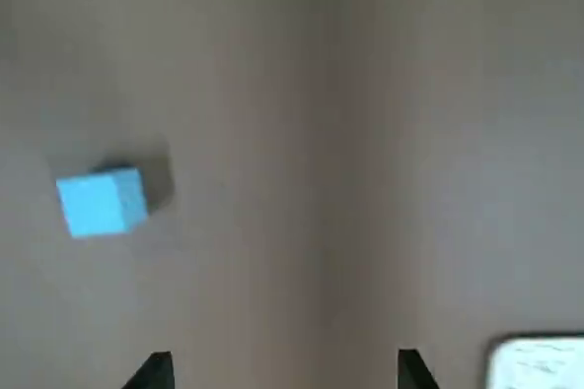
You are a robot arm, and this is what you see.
gripper-frame up/down to the small light-blue foam cube at (104, 203) (centimeters)	up 4.5
fingertips to the small light-blue foam cube at (104, 203) along approach axis (centimeters)	21.7
end effector lateral offset to the small light-blue foam cube at (104, 203) (centimeters)	left 19.1
